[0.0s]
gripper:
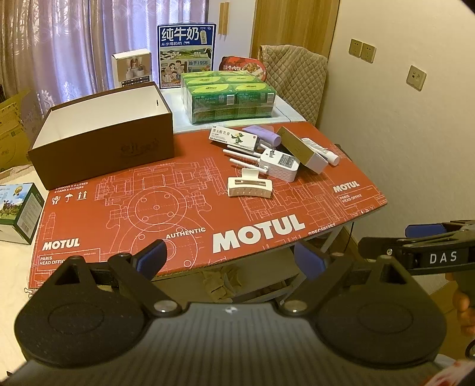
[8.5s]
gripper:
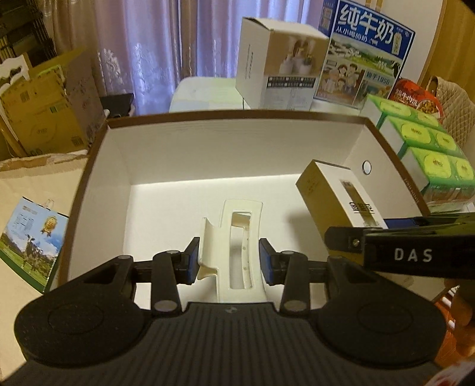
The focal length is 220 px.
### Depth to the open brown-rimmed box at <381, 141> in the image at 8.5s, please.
About 240 mm.

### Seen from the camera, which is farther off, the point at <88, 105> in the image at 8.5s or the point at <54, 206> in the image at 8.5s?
The point at <88, 105> in the image at 8.5s.

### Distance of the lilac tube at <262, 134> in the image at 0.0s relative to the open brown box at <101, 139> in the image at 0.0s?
About 375 mm.

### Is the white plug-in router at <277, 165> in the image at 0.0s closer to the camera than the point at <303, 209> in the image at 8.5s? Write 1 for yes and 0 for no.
0

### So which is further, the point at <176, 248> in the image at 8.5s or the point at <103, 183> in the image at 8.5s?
The point at <176, 248> in the image at 8.5s.

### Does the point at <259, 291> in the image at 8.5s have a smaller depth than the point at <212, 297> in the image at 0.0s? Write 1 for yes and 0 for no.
1

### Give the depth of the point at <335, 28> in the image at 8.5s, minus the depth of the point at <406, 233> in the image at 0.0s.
142 mm.

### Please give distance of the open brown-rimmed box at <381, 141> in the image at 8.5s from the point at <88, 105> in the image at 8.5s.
About 1048 mm.

